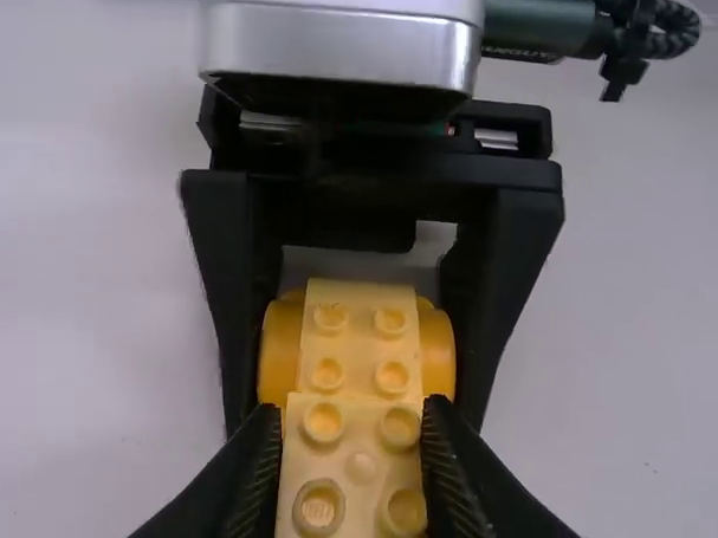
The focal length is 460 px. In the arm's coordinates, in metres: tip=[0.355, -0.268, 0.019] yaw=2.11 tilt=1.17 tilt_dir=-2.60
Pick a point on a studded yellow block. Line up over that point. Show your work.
Studded yellow block: at (360, 462)
Spot straight below the gripper: (351, 441)
Offset right in the image ≈ 0.002 m
Offset up in the image ≈ -0.005 m
Image right, in the arm's axes = (cos(yaw), sin(yaw)) = (cos(2.11), sin(2.11)) = (-0.513, 0.858)
Image up, in the arm's axes = (-sin(yaw), cos(yaw)) = (-0.858, -0.513)
Move = offset right * image right + offset up * image up = 0.002 * (-0.513, 0.858) + (-0.005) * (-0.858, -0.513) = (0.003, 0.004) m
New position = tip + move = (0.355, -0.268) + (0.003, 0.004) = (0.358, -0.264) m
Distance to move = sqrt(0.003^2 + 0.004^2) = 0.005 m
Lined up before moving (within 0.02 m)? 0.005 < 0.02, so yes
